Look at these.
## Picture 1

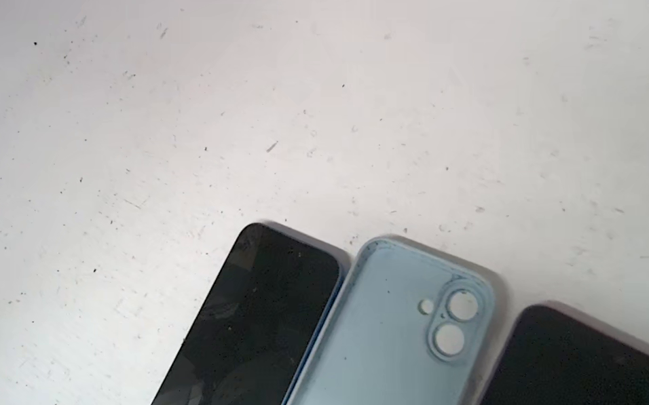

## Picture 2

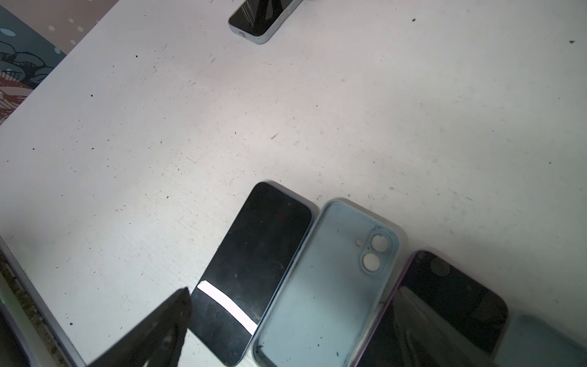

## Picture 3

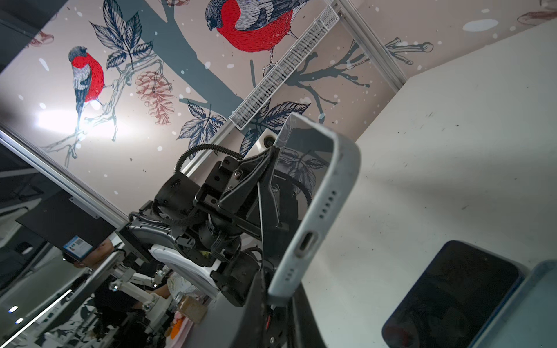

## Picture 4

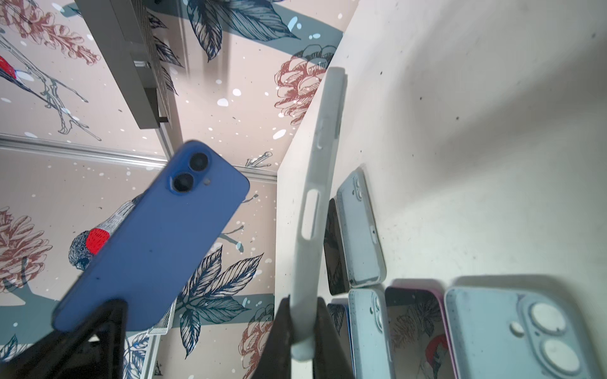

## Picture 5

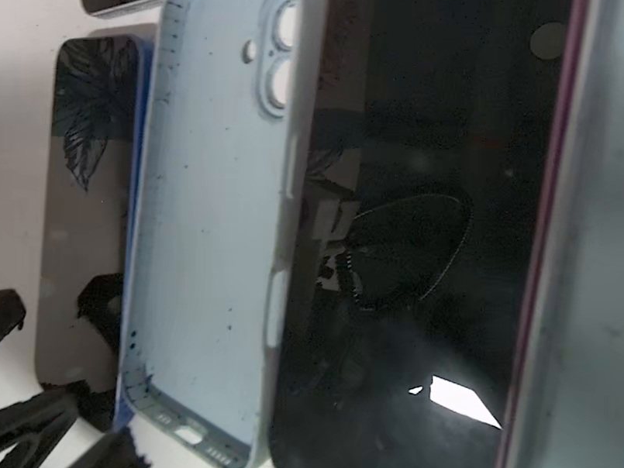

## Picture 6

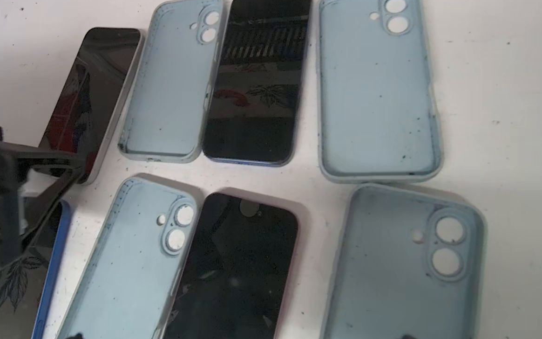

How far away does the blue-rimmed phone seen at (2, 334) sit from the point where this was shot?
It's roughly 21.9 cm from the lens.
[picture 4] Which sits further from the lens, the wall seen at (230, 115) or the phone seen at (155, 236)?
The wall.
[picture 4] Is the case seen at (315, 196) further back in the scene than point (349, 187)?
No
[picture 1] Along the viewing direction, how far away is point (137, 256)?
Close to 29.9 cm.
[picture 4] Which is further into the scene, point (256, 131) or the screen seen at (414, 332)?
Point (256, 131) sits farther back.
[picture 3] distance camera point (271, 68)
About 69.5 cm.
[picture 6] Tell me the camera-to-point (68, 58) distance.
The depth is 31.1 cm.
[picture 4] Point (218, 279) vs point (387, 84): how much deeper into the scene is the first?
Something like 49.5 cm.
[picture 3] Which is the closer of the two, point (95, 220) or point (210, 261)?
Point (210, 261).
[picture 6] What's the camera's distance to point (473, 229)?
It's about 19.6 cm away.
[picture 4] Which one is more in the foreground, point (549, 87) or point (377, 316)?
That's point (549, 87).
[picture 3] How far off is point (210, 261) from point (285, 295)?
About 27.3 cm apart.
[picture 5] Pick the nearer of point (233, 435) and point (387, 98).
Point (387, 98) is the nearer one.
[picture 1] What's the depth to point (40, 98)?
Roughly 39.4 cm.
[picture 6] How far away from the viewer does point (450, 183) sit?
About 20.7 cm from the camera.
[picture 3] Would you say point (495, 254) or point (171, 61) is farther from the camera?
It's point (171, 61).
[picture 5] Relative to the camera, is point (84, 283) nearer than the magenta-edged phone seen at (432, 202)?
No
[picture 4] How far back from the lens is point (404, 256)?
About 23.2 cm from the camera.
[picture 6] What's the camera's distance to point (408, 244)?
Maybe 19.9 cm.
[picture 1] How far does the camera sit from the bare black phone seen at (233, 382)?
24.1 cm or so.
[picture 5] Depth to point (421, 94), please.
Looks like 12.7 cm.
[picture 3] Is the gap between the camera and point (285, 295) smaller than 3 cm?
No
